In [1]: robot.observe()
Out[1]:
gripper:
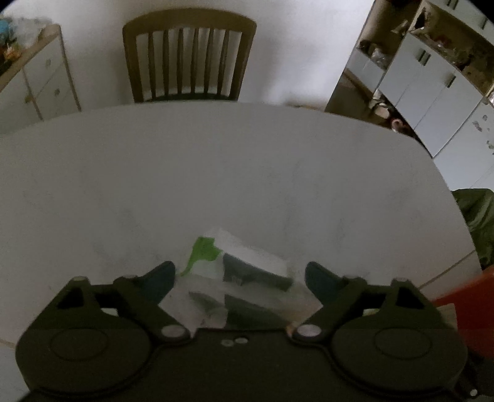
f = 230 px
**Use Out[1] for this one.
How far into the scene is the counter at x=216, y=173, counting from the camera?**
23.7 cm.

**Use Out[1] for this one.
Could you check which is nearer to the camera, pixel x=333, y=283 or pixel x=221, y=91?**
Pixel x=333, y=283.

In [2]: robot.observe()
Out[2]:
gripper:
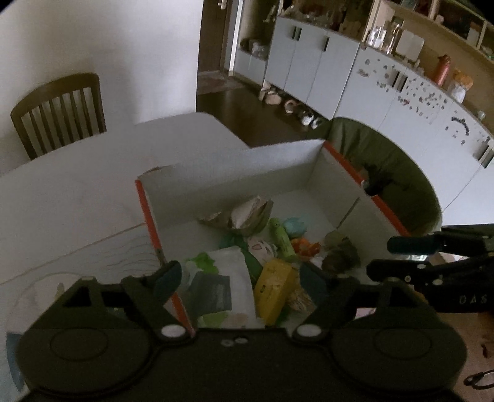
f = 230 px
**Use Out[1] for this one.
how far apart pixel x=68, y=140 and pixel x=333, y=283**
32.3 cm.

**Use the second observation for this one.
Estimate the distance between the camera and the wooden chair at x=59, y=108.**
71.0 cm.

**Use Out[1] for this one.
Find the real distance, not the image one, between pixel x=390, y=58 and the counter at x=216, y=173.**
254.2 cm.

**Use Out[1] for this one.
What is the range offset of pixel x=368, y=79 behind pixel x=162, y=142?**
171.9 cm.

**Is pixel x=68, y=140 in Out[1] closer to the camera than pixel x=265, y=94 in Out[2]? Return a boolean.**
True

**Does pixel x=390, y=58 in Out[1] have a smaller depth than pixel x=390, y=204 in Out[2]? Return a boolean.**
False

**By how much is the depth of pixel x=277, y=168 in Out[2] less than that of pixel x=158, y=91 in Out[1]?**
43.7 cm.

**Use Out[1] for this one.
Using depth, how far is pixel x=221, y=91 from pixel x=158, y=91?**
25.2 cm.

